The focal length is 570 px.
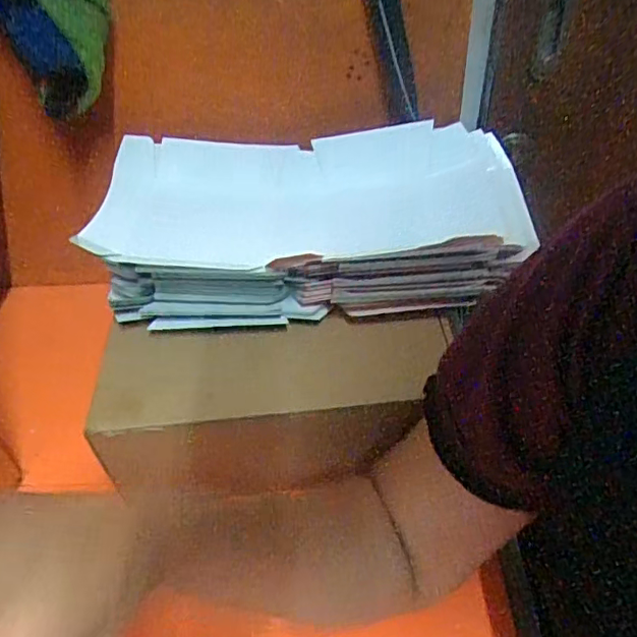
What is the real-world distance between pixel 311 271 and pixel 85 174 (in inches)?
12.12

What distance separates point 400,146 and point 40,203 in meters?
0.392

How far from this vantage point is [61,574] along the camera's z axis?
15.5 cm

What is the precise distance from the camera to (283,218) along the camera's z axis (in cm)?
51.4

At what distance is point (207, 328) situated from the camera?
43.1cm

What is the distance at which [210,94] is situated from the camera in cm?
54.1

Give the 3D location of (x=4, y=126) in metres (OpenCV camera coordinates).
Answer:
(-0.294, -0.180, 0.531)

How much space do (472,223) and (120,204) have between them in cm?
30.5

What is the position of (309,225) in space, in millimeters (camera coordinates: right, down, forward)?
(-8, -85, 518)

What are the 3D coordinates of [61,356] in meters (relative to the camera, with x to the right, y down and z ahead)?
(-0.310, 0.046, 0.684)

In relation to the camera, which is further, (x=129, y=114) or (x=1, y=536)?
(x=129, y=114)

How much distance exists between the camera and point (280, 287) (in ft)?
1.402

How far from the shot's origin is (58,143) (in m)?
0.550

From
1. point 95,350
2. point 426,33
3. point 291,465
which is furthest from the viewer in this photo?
point 95,350

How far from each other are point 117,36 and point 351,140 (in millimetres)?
218

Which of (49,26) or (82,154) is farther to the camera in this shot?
(82,154)

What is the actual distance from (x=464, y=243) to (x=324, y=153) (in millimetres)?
168

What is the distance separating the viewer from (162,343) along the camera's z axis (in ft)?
1.453

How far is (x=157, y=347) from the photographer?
445 mm

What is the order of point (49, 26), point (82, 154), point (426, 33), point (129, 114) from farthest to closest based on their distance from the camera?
point (129, 114) → point (82, 154) → point (426, 33) → point (49, 26)

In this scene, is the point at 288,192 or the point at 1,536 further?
the point at 288,192

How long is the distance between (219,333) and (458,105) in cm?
33.1

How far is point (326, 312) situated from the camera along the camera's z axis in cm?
43.4
